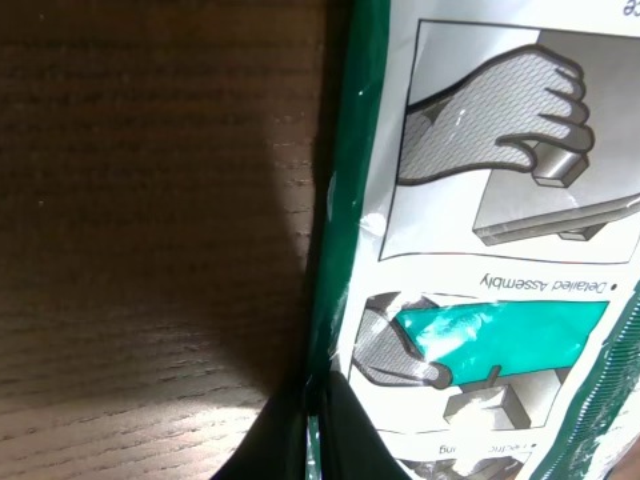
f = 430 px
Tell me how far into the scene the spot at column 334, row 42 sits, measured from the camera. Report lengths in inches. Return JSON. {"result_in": 2.6}
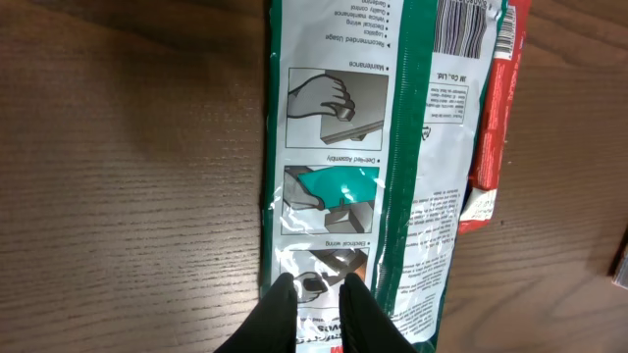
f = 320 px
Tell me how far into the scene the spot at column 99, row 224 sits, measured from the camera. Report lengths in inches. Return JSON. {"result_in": 5.9}
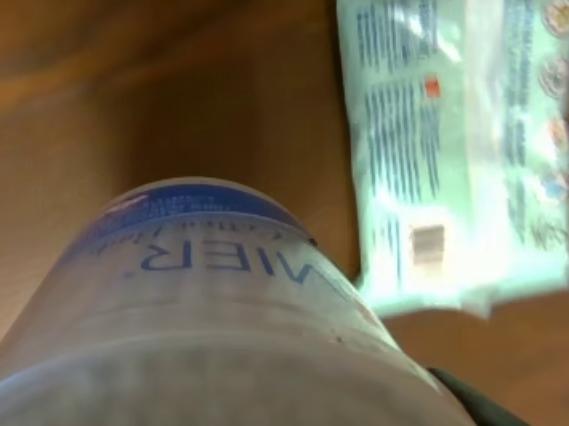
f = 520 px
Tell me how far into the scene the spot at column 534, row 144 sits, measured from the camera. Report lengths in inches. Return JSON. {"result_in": 8.4}
